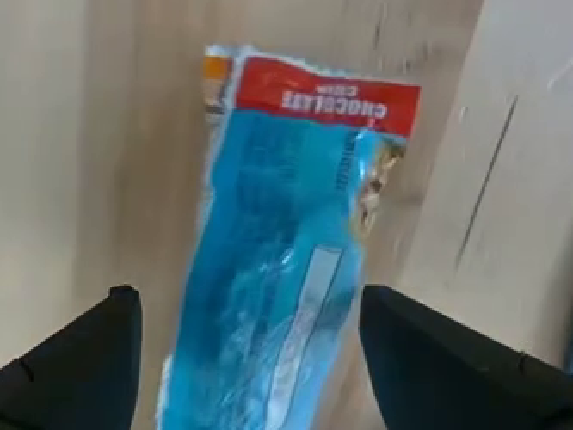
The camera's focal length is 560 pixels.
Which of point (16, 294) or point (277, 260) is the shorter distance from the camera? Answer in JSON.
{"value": "point (277, 260)"}
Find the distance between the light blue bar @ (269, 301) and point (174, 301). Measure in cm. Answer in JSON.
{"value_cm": 3.1}
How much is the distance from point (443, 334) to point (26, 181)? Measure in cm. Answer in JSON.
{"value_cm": 8.5}
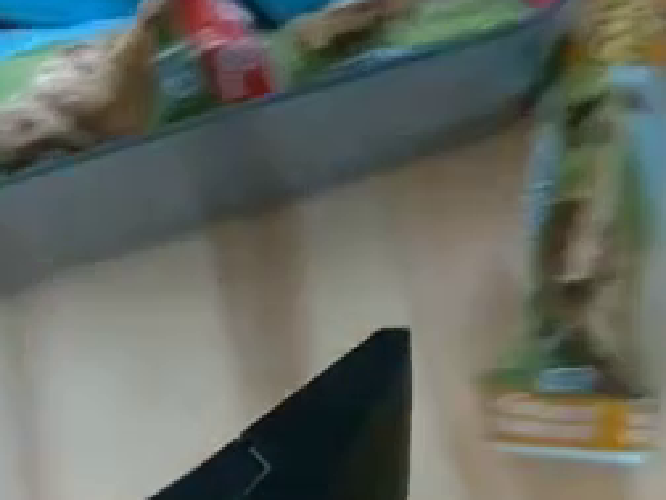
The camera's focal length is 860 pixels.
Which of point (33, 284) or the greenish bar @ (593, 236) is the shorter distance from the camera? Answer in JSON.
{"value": "greenish bar @ (593, 236)"}
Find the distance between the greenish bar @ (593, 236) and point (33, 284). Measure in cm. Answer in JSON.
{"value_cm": 14.1}
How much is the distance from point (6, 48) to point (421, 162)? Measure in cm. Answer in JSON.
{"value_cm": 9.4}
